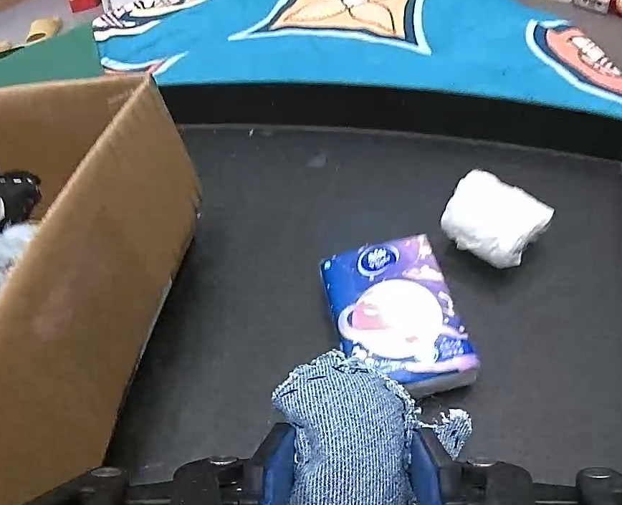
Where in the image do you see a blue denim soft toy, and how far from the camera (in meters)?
(347,451), 0.122 meters

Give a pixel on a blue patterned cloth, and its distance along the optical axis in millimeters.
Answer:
(376, 7), 468 millimeters

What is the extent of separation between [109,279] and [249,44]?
32.4cm

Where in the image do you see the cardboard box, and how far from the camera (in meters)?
(52, 294), 0.162 meters

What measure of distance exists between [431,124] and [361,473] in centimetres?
23.7

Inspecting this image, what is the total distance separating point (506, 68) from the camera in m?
0.375

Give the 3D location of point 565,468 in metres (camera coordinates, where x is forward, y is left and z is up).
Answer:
(0.181, -0.100, -0.084)

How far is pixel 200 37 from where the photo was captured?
474 millimetres

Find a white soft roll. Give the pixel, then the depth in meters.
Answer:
(496, 226), 0.231 meters

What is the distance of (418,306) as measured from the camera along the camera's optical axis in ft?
0.699

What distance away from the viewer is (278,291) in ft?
0.833

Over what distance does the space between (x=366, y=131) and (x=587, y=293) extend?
6.45 inches

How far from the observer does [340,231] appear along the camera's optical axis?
274 mm

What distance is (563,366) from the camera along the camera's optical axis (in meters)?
0.210

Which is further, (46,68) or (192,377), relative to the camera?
(46,68)

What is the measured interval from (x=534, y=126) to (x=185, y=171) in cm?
19.5

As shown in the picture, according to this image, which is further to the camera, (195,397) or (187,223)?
(187,223)

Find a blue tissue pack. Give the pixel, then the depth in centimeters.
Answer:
(398, 311), 21.3 centimeters

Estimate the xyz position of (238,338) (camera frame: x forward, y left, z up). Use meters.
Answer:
(0.239, 0.033, -0.038)

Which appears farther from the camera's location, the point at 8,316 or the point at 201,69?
the point at 201,69

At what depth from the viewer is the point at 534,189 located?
0.277m

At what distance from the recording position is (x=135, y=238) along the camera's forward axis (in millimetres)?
205
